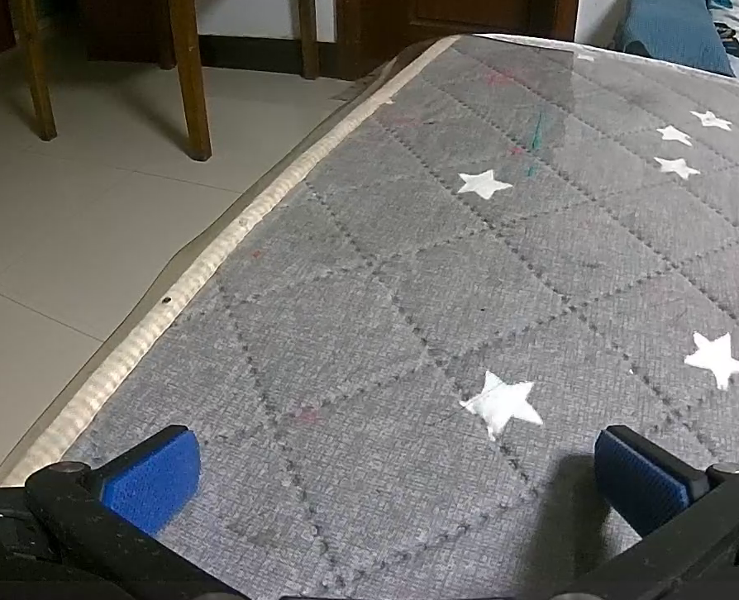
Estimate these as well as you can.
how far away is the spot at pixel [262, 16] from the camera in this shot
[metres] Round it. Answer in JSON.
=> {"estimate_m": 2.26}
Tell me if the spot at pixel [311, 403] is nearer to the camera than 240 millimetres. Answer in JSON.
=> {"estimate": true}
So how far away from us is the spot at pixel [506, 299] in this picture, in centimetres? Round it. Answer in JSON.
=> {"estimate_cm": 21}
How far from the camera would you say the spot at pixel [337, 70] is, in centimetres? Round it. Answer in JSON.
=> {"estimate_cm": 229}
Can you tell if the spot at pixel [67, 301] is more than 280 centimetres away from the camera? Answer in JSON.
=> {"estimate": false}
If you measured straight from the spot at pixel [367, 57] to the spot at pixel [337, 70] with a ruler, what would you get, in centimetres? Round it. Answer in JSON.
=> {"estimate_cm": 13}
